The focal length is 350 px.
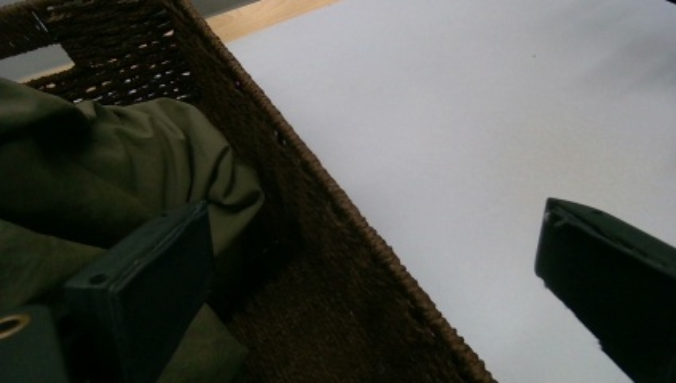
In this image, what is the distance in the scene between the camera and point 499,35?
426 mm

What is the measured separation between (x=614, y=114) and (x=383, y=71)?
242mm

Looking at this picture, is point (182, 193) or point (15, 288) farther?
point (182, 193)

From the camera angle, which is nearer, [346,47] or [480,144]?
[480,144]

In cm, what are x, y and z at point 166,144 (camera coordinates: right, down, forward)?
(-9.5, -2.6, 19.1)

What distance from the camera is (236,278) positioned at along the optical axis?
0.22 meters

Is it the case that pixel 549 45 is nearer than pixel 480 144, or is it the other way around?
pixel 480 144

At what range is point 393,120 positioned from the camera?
13.42 inches

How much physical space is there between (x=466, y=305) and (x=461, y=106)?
20.5 cm

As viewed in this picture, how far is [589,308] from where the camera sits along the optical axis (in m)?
0.08

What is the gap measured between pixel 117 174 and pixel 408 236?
198 mm

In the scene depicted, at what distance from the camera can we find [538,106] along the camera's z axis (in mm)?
357

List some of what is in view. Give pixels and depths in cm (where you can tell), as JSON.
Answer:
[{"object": "cloth", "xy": [120, 168], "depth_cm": 16.7}, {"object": "basket wall", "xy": [319, 264]}]

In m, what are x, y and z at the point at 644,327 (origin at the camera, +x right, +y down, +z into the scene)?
(0.058, 0.026, 0.065)

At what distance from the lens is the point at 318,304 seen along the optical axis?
234 millimetres

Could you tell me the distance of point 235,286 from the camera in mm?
229

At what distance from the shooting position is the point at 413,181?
0.986ft

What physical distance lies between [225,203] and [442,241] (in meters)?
0.17
